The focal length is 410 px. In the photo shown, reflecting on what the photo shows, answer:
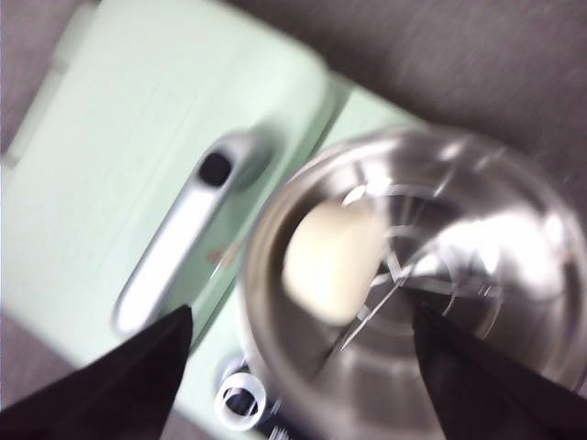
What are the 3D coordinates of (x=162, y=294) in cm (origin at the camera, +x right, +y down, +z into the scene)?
(-7.3, 4.0, 21.9)

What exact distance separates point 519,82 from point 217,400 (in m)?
0.305

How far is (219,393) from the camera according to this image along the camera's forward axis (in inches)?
10.50

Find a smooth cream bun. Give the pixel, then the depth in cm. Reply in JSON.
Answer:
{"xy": [332, 261], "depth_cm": 20.3}

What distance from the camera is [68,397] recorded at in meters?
0.076

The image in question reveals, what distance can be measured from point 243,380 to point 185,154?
0.147 m

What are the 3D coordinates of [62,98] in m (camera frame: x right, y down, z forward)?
(-0.153, -0.077, 0.267)

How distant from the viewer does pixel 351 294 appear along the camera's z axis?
0.695 feet

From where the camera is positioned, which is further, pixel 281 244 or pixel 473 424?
pixel 281 244

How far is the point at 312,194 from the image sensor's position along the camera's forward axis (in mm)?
199

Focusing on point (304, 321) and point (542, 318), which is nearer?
point (542, 318)

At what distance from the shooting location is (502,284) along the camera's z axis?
206mm

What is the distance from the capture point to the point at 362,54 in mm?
321

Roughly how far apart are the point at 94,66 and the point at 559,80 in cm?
31.7

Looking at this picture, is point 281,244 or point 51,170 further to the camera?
point 51,170

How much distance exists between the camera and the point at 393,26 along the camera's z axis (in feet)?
1.040

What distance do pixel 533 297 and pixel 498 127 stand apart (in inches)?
6.28

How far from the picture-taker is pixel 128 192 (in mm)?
257
